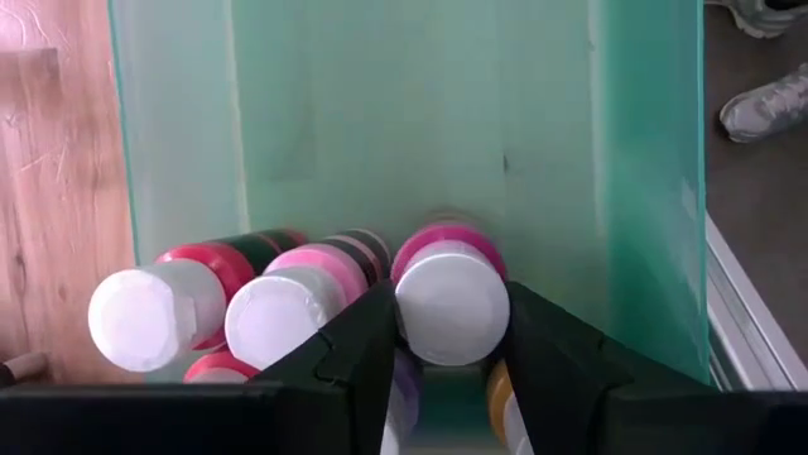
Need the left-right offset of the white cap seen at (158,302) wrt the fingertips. 76 mm to the left
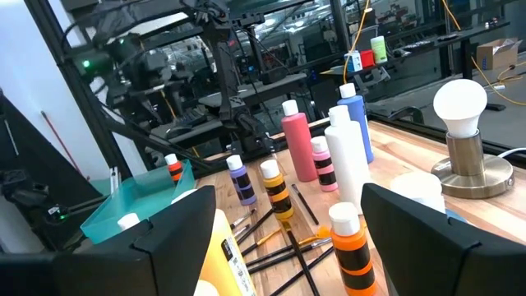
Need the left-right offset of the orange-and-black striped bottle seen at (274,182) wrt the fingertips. 2 mm to the left
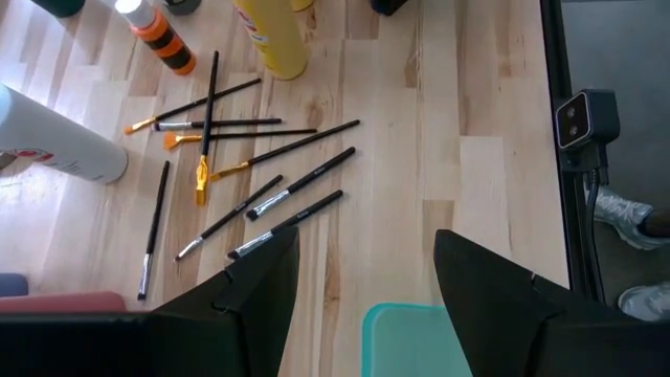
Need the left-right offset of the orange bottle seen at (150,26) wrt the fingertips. 201 mm to the left
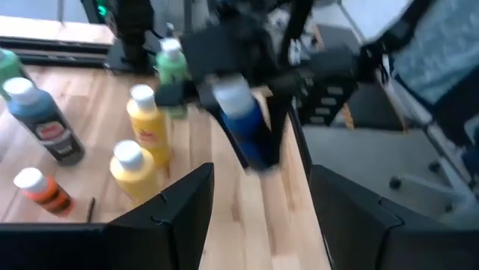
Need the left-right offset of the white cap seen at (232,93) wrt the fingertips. 17 mm to the left
